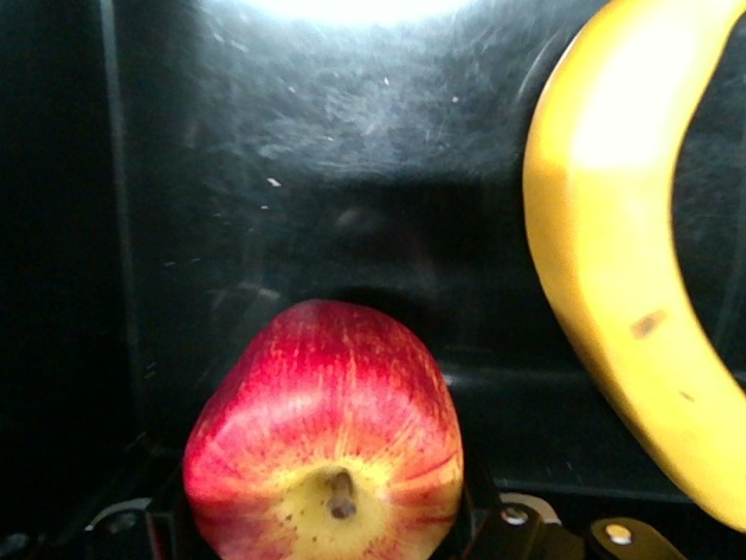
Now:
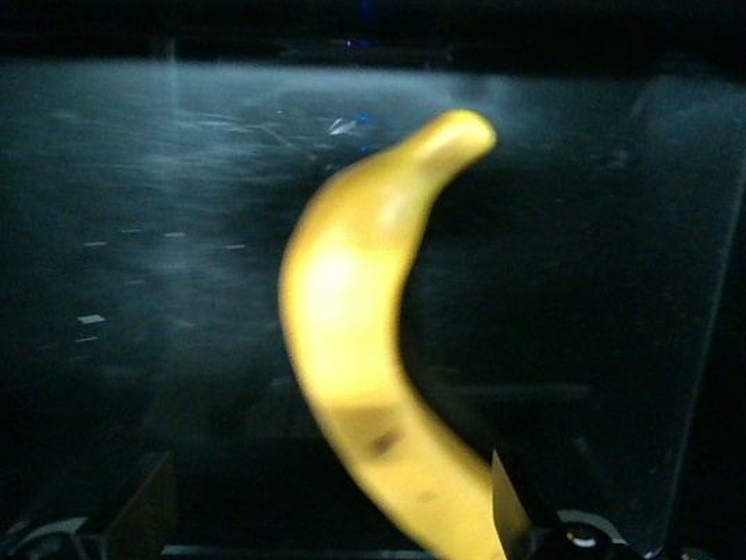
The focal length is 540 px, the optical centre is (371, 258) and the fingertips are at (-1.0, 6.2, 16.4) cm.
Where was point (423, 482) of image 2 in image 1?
[684, 381]
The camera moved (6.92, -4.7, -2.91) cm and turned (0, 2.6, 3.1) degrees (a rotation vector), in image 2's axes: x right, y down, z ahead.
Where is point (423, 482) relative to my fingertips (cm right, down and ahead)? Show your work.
In image 1: (684, 381)
Lens distortion: small
Corrected for the turn = (684, 381) rotated by (0, -2.6, -3.1) degrees = (658, 362)
Parallax in x = 658 − 423 = 235 px
Pixels from centre = 658 − 371 = 287 px
Depth = (focal length × move right − pixels from centre × move ahead) ÷ parallax = (540 × 6.92 − 287 × (-2.91)) ÷ 235 = (3736.8 − (-835.17)) ÷ 235 = 4571.97 ÷ 235 = 19.5 cm
Right of the camera = (x − centre x) × depth ÷ focal length = (423 − 371) × 19.5 ÷ 540 = 1.9 cm
Down from the camera = (y − centre y) × depth ÷ focal length = (482 − 258) × 19.5 ÷ 540 = 8.1 cm
Offset = (right, down, depth) − fingertips = (1.9, 8.1, 19.5) − (-1.0, 6.2, 16.4) = (2.9, 1.9, 3.1) cm
Would the fingertips close on that exact spot? no
